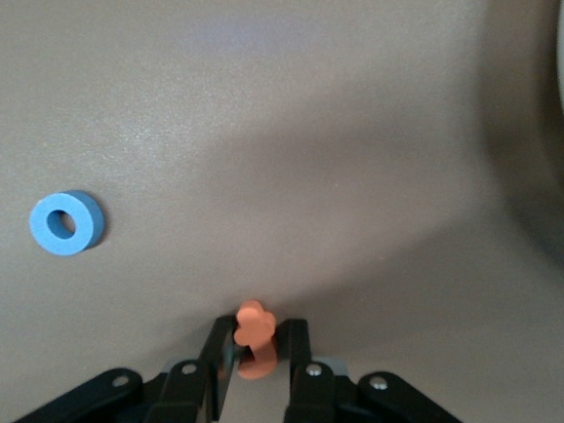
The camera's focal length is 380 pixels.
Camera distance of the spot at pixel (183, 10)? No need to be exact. about 135 mm
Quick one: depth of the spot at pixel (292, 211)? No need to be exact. about 148 mm
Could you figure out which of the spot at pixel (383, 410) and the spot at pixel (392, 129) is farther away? the spot at pixel (392, 129)
